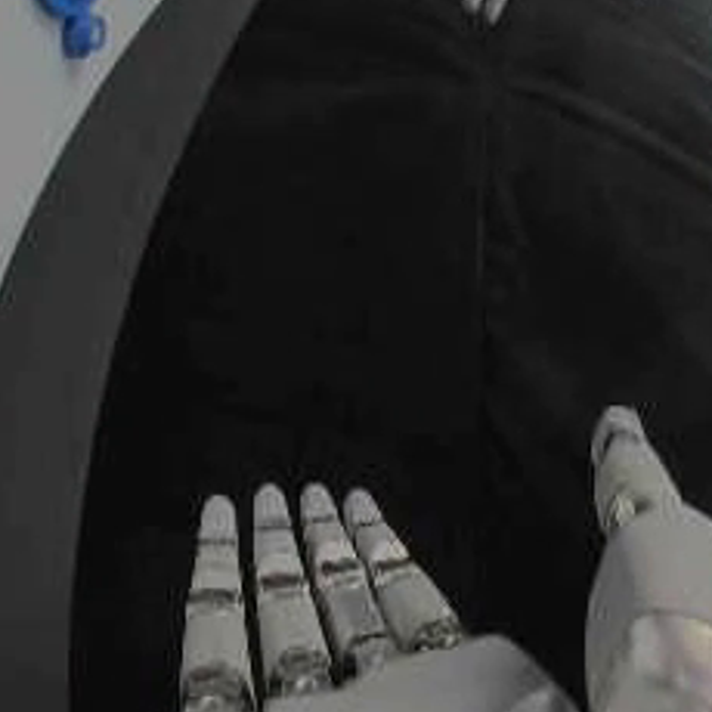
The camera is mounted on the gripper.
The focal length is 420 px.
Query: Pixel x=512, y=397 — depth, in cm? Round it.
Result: Maybe 62 cm.
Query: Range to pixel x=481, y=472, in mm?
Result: 581 mm, roughly.
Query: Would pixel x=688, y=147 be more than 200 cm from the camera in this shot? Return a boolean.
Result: false
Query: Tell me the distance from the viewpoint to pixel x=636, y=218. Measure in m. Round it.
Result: Close to 0.77 m.
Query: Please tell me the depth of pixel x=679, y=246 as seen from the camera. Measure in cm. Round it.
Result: I'd estimate 75 cm.
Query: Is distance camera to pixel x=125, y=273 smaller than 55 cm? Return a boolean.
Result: true
